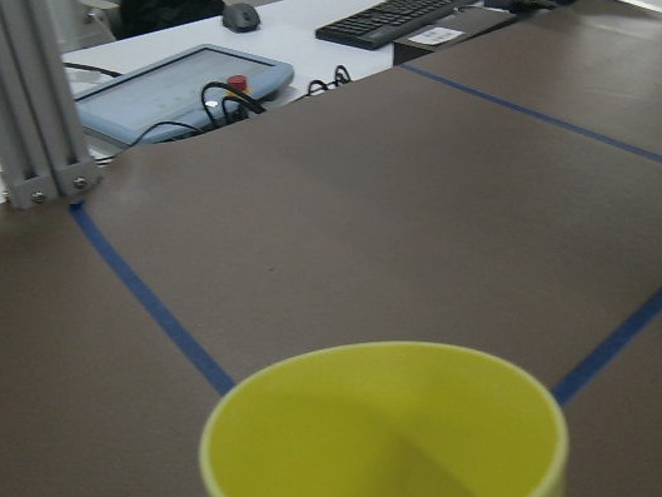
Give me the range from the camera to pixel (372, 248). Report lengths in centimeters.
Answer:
40.6
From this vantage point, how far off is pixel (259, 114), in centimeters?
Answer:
62.2
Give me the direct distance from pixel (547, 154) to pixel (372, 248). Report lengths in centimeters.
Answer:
20.1
